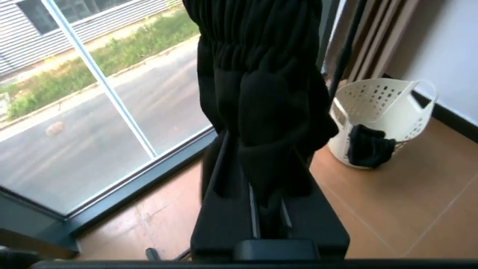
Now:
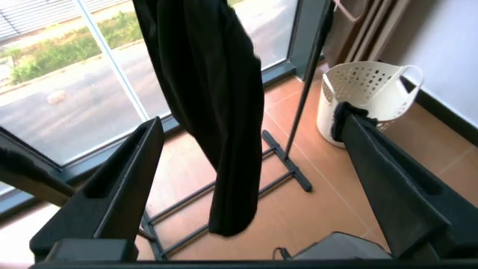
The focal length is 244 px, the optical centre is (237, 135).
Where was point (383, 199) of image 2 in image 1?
on the gripper
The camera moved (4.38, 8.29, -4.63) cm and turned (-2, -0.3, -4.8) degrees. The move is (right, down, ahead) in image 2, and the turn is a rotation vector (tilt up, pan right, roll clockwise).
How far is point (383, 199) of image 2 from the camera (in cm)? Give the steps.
In image 1: it moves with the camera, so can't triangulate
Estimated depth ~ 15.3 cm
